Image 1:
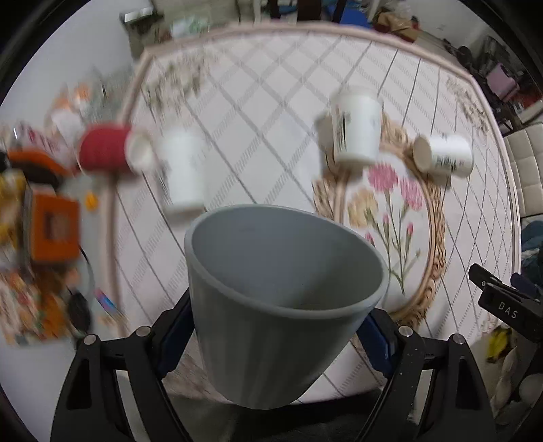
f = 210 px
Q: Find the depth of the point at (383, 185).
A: 9.8 inches or so.
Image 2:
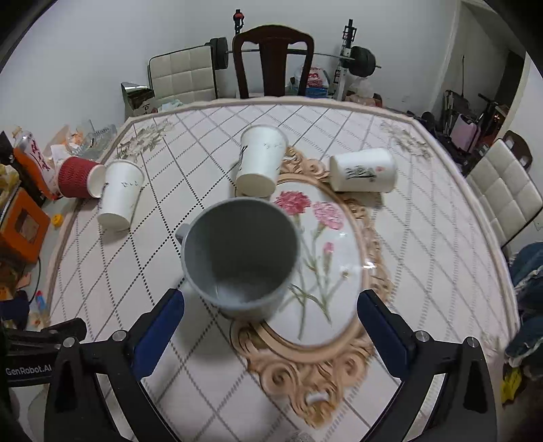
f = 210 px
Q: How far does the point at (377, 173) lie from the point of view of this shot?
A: Estimated at 9.8 inches.
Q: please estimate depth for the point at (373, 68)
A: About 49.7 inches.
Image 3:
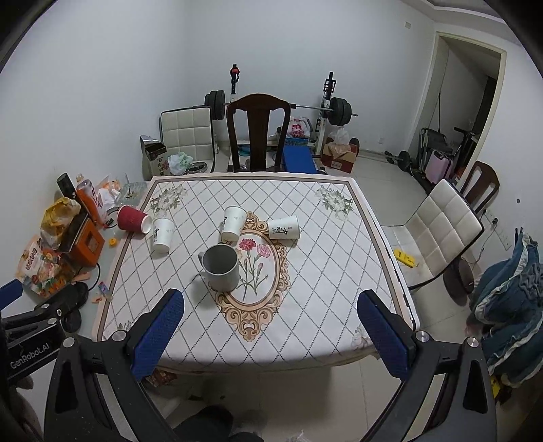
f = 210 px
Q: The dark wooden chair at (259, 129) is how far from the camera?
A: Roughly 49.5 inches.
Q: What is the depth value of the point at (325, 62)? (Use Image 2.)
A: Depth: 61.2 inches.
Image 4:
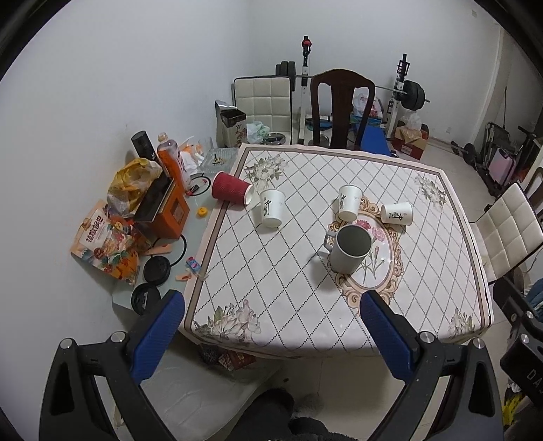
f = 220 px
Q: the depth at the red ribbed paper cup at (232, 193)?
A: Looks like 23.5 inches.
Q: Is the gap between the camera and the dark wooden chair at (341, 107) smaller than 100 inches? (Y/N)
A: Y
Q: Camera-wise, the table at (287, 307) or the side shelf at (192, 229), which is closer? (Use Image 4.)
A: The table, it seems.
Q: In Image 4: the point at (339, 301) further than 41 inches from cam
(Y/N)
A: N
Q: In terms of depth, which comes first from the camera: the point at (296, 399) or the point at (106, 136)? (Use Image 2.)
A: The point at (296, 399) sits closer.
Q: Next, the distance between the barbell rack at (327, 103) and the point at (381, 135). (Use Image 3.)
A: Straight line: 42.6 inches.
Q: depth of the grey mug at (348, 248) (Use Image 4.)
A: Roughly 17.3 inches from the viewpoint.
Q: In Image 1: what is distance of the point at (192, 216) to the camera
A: 10.1 inches from the camera.
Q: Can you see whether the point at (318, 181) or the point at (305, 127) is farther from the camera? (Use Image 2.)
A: The point at (305, 127) sits farther back.
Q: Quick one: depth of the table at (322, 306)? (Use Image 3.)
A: It's roughly 19.3 inches from the lens.
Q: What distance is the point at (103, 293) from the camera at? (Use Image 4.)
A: Close to 17.7 inches.
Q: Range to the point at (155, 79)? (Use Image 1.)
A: The camera is 10.7 inches from the point at (155, 79).
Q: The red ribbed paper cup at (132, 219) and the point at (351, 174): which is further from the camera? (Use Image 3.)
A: The point at (351, 174), it's more distant.
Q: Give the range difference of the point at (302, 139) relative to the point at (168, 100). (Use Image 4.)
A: Around 54.8 inches deeper.
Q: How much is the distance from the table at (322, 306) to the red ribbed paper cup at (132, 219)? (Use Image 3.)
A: I get 24.2 inches.
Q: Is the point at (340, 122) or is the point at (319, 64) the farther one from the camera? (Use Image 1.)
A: The point at (319, 64) is further away.
